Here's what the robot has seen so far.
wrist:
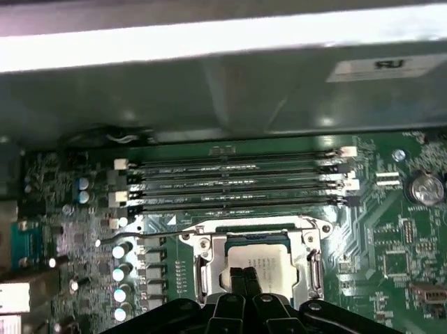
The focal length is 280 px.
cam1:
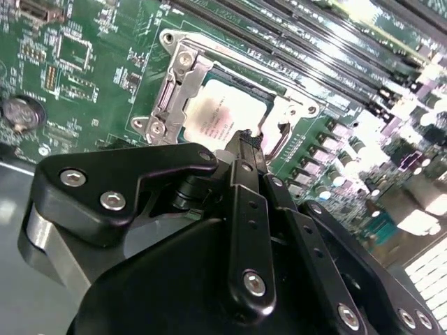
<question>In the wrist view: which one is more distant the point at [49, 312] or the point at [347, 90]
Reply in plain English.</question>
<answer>The more distant is the point at [49, 312].</answer>
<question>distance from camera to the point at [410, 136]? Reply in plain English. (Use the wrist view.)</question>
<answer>The depth is 18.5 cm.</answer>
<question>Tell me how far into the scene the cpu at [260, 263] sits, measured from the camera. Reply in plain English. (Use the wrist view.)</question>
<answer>Approximately 17.6 cm.</answer>
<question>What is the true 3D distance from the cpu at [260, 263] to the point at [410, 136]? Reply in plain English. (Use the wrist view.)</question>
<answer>It comes to 13.3 cm.</answer>
